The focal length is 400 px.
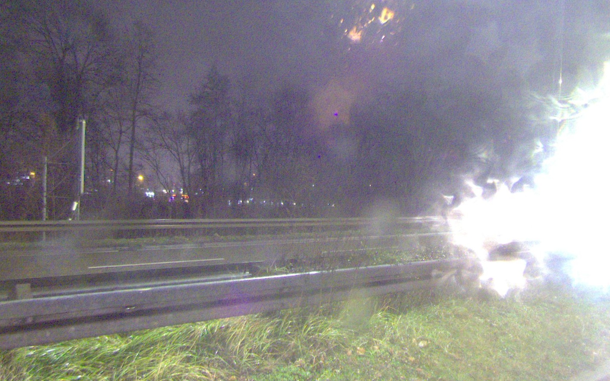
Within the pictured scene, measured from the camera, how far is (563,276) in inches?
244

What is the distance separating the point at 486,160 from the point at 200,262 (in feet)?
155

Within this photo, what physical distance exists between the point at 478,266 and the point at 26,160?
13076mm

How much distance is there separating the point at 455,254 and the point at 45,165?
46.3ft

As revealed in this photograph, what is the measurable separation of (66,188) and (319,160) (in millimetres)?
14425

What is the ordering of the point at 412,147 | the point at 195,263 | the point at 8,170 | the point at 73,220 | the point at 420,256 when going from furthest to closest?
the point at 412,147 > the point at 8,170 > the point at 73,220 > the point at 195,263 > the point at 420,256

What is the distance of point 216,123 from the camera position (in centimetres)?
3997

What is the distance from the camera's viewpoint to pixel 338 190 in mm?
22019

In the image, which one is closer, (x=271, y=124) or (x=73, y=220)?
(x=73, y=220)

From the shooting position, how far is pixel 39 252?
424 inches

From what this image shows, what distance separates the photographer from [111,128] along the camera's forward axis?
125ft

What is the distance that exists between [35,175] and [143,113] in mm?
31363

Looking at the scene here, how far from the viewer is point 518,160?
37714mm

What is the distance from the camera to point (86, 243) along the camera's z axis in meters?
11.7

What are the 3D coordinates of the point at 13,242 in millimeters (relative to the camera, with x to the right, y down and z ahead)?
(-8065, 1379, 10892)

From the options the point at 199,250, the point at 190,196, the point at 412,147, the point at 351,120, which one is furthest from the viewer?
the point at 351,120

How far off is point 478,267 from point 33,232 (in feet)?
44.0

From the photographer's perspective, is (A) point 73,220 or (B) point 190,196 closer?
(A) point 73,220

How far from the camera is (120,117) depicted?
113 feet

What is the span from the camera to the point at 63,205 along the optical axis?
12.7m

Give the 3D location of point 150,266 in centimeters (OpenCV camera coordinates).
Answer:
(-312, 146, 795)

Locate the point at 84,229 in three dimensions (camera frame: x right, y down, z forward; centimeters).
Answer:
(-722, 123, 1295)

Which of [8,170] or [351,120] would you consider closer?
[8,170]
